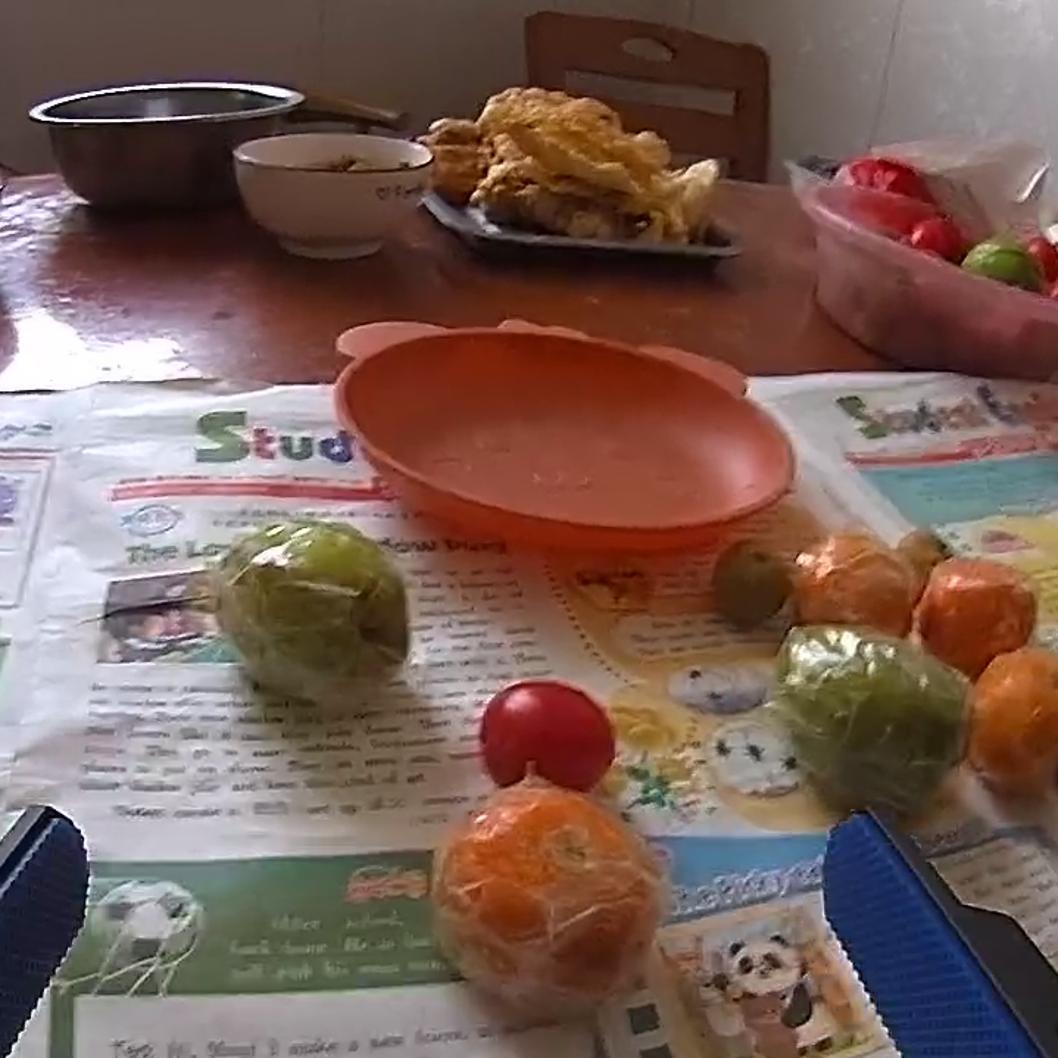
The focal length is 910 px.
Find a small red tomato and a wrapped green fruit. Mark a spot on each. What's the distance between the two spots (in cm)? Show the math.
Small red tomato: pixel (545, 733), depth: about 19.2 cm
Wrapped green fruit: pixel (314, 606), depth: about 19.9 cm
Offset in the image plane: about 5.7 cm
Depth offset = 19.9 - 19.2 = 0.7 cm
Straight-line distance = sqrt(offset in the image plane^2 + depth offset^2) = sqrt(5.7^2 + 0.7^2) = 5.7 cm
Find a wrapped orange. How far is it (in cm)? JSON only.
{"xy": [549, 901], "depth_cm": 14.8}
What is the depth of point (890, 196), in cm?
53.8
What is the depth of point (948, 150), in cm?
53.0
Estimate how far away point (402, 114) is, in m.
1.168
